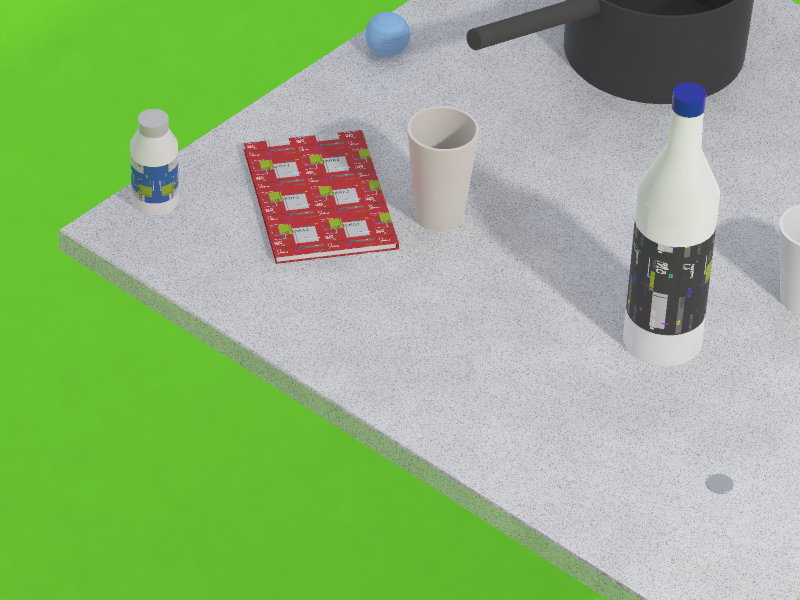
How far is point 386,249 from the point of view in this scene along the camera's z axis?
10.650 ft

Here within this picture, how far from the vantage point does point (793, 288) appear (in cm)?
317.4

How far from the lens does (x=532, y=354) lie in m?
3.14

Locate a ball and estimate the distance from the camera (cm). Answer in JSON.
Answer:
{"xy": [387, 34], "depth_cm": 344.9}

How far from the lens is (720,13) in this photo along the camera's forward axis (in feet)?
11.07

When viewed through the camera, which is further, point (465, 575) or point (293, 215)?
point (465, 575)

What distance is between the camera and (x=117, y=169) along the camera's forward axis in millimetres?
4363

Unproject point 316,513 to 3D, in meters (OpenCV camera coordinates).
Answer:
(-0.099, 0.253, 3.894)

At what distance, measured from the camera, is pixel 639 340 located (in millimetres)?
3123

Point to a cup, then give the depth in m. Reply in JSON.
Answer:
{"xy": [441, 165], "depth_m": 3.203}

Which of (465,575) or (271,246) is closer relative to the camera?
(271,246)

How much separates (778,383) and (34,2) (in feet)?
5.98

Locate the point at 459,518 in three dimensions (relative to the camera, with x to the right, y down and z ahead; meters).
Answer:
(0.071, 0.259, 3.894)

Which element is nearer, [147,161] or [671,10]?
[147,161]

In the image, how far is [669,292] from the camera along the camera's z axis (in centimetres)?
306.9

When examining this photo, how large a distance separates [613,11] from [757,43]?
0.723 ft

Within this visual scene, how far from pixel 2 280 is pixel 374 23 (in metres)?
0.92

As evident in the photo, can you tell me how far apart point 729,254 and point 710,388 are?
0.20m

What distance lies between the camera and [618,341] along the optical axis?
10.355 feet
